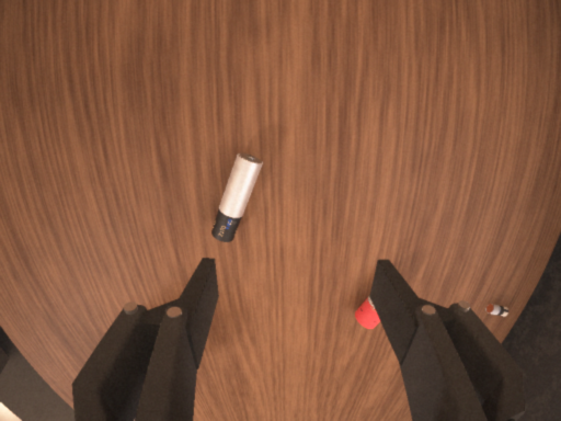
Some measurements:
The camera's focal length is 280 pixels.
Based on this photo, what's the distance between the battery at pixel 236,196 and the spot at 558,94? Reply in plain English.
Straight-line distance, the battery at pixel 236,196 to the spot at 558,94: 35.0 cm.

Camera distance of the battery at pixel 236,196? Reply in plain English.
The camera depth at the battery at pixel 236,196 is 19.1 cm.

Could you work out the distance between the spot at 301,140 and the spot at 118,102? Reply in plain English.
A straight line from the spot at 301,140 to the spot at 118,102 would be 13.8 cm long.

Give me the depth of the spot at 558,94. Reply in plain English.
The camera is separated from the spot at 558,94 by 17.8 cm.

